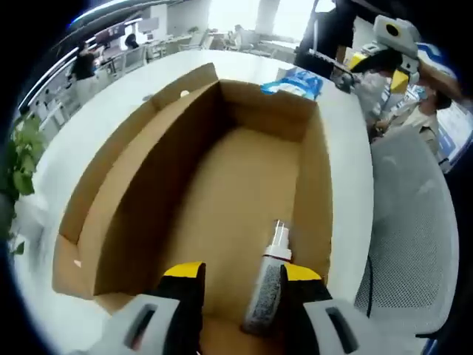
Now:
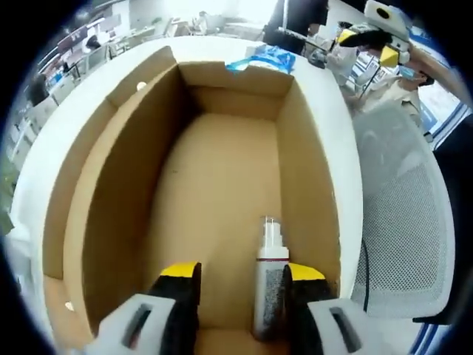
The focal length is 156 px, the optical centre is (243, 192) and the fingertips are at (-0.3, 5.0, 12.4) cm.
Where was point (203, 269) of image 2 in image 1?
[214, 266]
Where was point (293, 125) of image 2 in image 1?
[311, 147]
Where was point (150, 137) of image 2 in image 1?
[189, 142]
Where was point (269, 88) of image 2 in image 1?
[295, 111]
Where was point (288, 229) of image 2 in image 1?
[294, 235]
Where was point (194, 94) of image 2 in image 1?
[230, 108]
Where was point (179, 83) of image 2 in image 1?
[218, 97]
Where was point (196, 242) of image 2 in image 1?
[213, 241]
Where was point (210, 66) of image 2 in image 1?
[246, 86]
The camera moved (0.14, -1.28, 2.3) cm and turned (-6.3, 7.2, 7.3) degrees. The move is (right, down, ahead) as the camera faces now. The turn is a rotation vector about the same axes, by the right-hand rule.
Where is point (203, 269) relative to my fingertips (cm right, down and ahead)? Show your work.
Same point in image 1: (214, 266)
Lens distortion: too large to triangulate
Depth ≈ 13.5 cm
Right of the camera ≈ -3.9 cm
Down from the camera ≈ 7.5 cm
From the fingertips = (right, down, depth) - fingertips = (-3.9, 7.5, 13.5) - (-0.3, 5.0, 12.4) = (-3.6, 2.5, 1.1) cm
Would closing now pinch that exact spot? no
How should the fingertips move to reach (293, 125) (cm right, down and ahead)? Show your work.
Same point in image 1: (311, 147)
Lens distortion: small
With the camera's turn undone = (311, 147) rotated by (6.3, -7.2, -7.3) degrees = (284, 123)
Disparity in x = 284 - 293 = -9 px, too small to triangulate
Depth ≈ 15.8 cm
Right of the camera ≈ 5.6 cm
Down from the camera ≈ -7.6 cm
From the fingertips = (right, down, depth) - fingertips = (5.6, -7.6, 15.8) - (-0.3, 5.0, 12.4) = (5.9, -12.6, 3.4) cm
Would closing now pinch that exact spot? no
